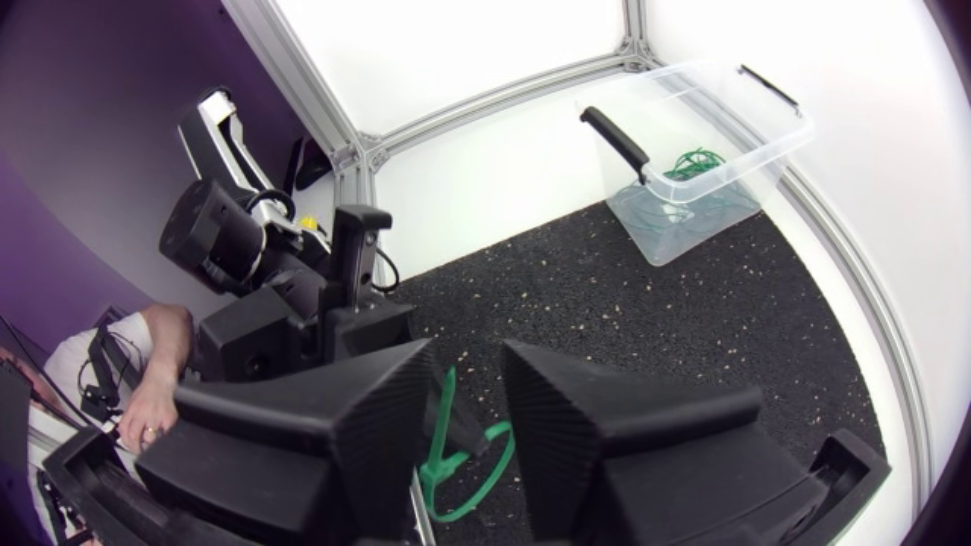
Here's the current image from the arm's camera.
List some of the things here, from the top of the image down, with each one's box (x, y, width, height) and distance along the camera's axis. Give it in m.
clear plastic bin: [578, 62, 235, 203]; 0.452 m
green wire bundle: [665, 147, 60, 35]; 0.453 m

